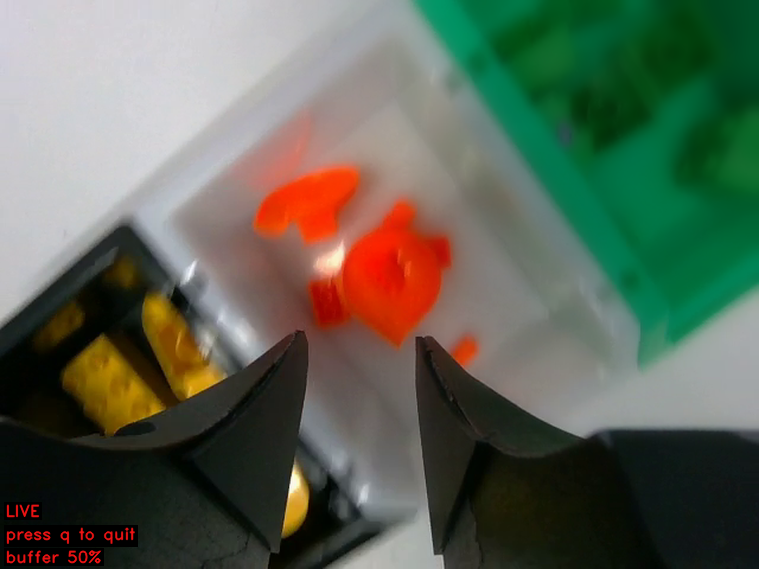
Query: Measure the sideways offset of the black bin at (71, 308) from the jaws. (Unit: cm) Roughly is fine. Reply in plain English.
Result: Centering the tool tip on the black bin at (71, 308) calls for a sideways translation of 12 cm left.
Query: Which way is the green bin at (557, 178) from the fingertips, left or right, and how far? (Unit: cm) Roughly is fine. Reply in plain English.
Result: The TCP must translate sideways to align with the green bin at (557, 178), by 6 cm right.
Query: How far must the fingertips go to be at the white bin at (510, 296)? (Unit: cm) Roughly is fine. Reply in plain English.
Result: The white bin at (510, 296) sits 11 cm from the gripper's fingertips.
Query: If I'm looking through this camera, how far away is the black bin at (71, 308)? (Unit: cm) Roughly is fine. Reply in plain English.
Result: The estimated depth of the black bin at (71, 308) from the camera is 18 cm.
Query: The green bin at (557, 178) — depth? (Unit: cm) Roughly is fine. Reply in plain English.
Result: The distance between the lens and the green bin at (557, 178) is 15 cm.
